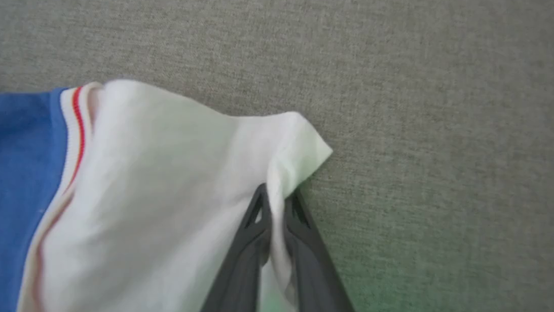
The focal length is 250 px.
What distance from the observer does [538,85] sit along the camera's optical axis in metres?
0.109

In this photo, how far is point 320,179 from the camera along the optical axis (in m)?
0.100

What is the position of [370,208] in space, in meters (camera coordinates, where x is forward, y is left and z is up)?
(0.098, -0.036, -0.021)

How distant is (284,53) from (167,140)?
0.064 meters

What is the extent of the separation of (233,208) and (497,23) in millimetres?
151

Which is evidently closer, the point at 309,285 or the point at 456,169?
the point at 309,285

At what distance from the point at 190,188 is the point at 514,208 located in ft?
0.416

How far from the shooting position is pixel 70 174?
0.293ft

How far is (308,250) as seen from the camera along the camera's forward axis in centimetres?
6.8

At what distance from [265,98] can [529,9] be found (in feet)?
0.467

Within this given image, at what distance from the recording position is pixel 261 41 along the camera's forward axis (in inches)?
4.47

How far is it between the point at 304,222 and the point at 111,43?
11.8cm

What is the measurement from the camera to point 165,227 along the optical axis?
84 millimetres

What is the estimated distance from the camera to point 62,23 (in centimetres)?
11.7

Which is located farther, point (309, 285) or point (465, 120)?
point (465, 120)

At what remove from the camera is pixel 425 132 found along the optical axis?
10.4cm

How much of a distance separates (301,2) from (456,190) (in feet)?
0.354

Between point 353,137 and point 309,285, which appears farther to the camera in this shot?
point 353,137

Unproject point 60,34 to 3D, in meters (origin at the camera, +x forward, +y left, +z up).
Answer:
(0.116, 0.104, 0.058)

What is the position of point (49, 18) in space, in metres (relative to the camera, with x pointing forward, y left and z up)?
(0.118, 0.112, 0.068)

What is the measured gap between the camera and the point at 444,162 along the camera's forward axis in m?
0.101
